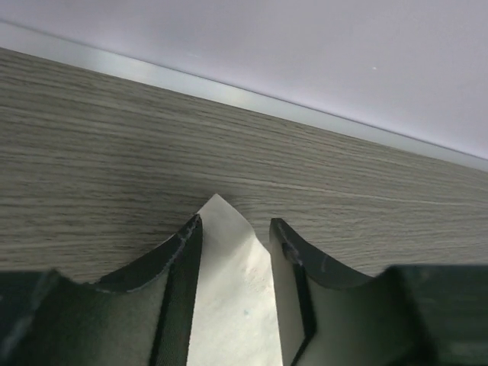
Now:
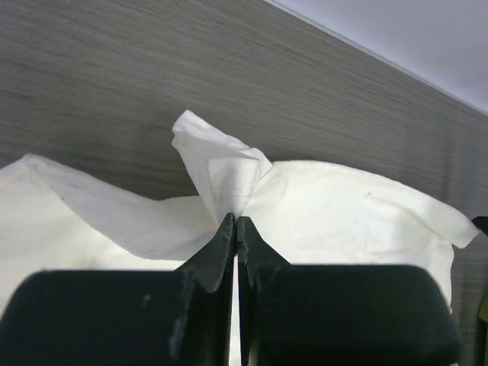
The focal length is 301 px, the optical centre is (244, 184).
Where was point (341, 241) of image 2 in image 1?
out of view
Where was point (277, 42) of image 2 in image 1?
[328, 194]
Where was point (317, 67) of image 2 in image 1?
[389, 213]
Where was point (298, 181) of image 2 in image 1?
out of view
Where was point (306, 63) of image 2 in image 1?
[373, 214]
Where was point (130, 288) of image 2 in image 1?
on the gripper
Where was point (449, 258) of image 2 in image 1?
out of view
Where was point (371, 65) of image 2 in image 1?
[455, 177]
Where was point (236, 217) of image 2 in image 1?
on the gripper
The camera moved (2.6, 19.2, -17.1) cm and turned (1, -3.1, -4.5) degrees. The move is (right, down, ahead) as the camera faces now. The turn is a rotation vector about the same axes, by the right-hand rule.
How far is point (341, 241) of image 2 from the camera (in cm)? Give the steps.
Match in image 1: out of view, so can't triangulate
Estimated depth ≈ 40.9 cm
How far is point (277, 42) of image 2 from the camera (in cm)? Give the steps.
Match in image 1: (328, 194)
Lens distortion: small
Corrected for the turn = (328, 194) rotated by (-1, 3.1, 4.5) degrees = (345, 207)
Parallax in y = 207 − 42 = 165 px
Pixels from centre = 207 − 184 = 23 px
Depth = (focal length × move down − pixels from centre × move ahead) / parallax = (301 × 19.2 − 23 × (-17.1)) / 165 = (5779.2 − (-393.3)) / 165 = 6172.5 / 165 = 37.4 cm
